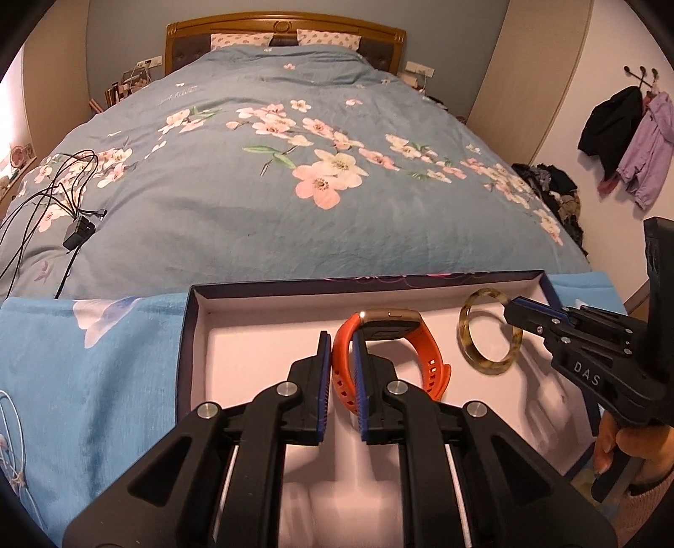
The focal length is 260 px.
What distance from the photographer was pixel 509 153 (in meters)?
1.588

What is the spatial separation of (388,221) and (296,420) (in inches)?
12.50

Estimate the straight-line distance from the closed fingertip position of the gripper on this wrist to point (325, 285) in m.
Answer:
0.035

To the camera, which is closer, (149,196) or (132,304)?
(132,304)

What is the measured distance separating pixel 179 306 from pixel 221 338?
0.041 metres

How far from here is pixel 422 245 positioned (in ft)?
1.176

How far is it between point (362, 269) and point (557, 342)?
24.8 centimetres

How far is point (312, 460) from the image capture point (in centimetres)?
11.2

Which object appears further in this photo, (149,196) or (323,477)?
(149,196)

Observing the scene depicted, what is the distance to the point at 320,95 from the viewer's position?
2.547 ft

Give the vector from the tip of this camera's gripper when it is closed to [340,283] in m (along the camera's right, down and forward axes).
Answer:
(0.000, -0.028, 0.023)

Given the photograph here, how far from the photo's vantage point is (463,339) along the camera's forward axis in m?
0.167

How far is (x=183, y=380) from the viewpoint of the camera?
0.102 metres

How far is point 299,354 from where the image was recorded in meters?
0.149

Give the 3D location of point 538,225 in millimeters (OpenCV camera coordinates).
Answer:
(500, -118, 507)

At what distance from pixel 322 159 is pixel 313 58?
133.8 centimetres

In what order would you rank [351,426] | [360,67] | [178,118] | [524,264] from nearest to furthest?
1. [351,426]
2. [524,264]
3. [178,118]
4. [360,67]

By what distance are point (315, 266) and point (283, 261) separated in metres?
0.039

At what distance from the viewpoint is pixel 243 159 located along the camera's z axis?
1.101ft

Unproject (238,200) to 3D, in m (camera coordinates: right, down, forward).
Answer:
(-0.128, -0.091, 0.302)

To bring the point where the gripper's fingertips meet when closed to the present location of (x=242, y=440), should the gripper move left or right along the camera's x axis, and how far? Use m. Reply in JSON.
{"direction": "left", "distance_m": 0.024}

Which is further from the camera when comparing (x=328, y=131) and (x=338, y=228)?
(x=328, y=131)

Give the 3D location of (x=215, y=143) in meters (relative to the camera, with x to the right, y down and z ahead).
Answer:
(-0.203, -0.209, 0.351)

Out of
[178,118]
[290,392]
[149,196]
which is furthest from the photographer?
[178,118]

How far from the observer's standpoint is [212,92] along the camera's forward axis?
55.3 centimetres

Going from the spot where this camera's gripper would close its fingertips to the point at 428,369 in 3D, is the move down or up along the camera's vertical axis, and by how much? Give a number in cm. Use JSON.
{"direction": "down", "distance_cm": 2.3}

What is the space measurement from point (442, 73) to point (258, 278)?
7.824 ft
